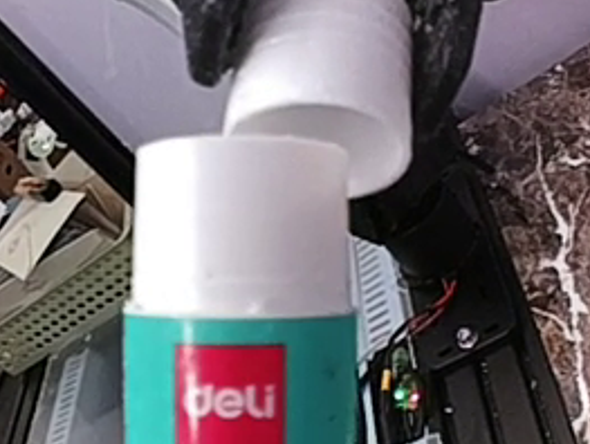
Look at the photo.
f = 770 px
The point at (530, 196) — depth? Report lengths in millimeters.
562 millimeters.
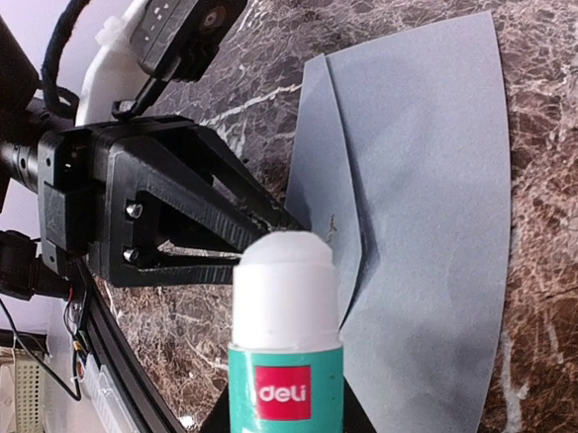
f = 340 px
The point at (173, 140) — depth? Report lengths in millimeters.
154 millimeters.
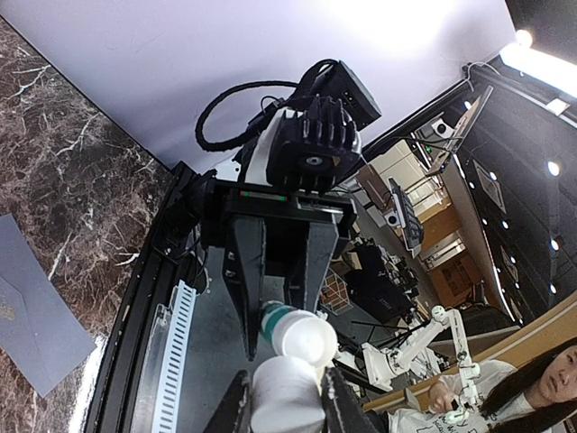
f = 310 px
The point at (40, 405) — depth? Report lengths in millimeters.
224 millimeters.
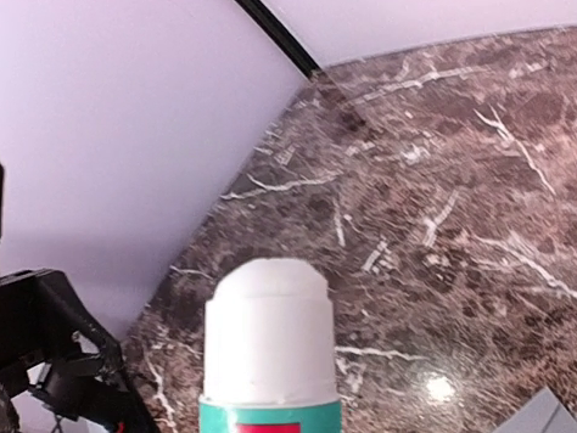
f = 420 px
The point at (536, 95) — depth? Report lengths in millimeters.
405 millimeters.
